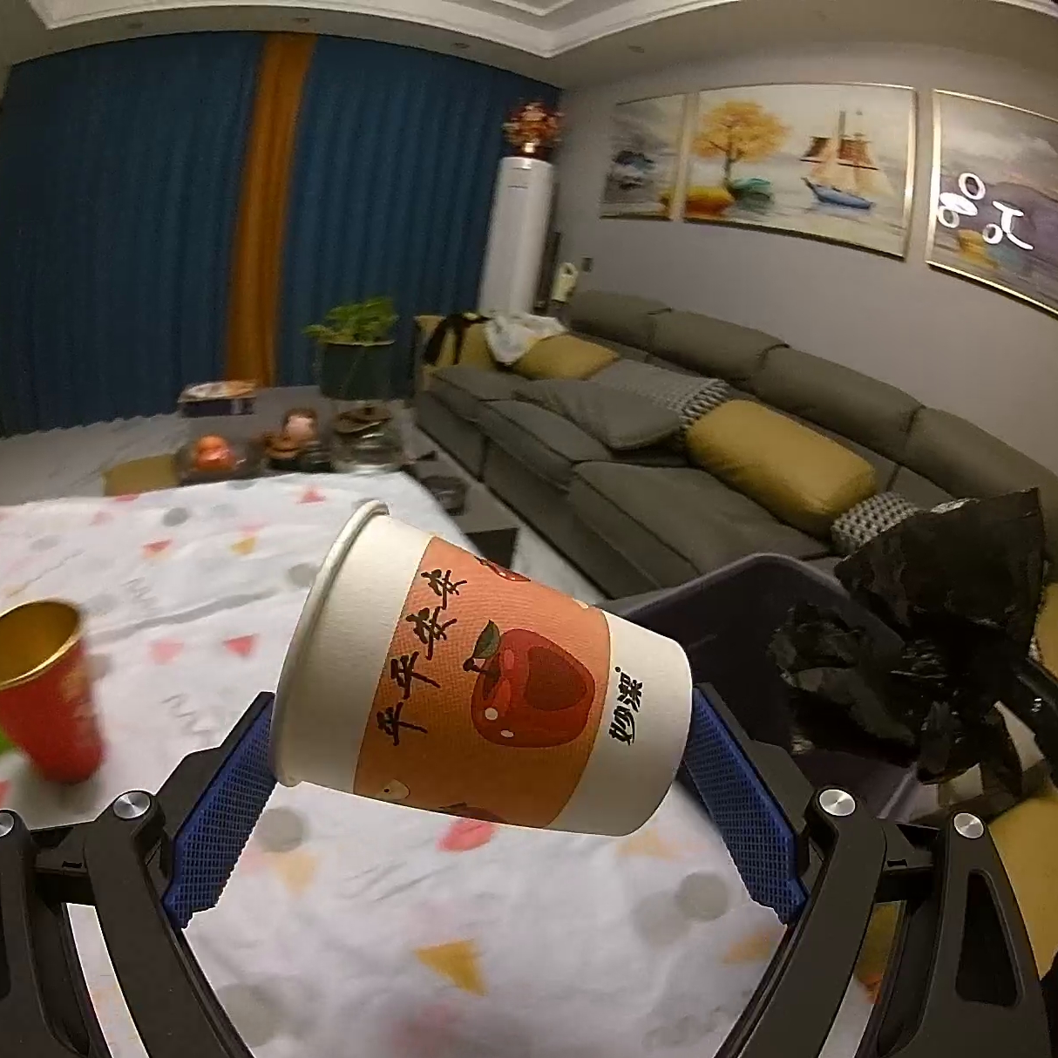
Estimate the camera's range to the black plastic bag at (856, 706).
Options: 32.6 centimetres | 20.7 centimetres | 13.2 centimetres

13.2 centimetres

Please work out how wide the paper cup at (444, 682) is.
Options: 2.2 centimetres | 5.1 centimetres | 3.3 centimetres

5.1 centimetres

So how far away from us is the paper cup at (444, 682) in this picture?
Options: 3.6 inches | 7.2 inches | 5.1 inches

3.6 inches

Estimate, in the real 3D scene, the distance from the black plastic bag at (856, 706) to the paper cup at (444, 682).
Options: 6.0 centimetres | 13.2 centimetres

13.2 centimetres

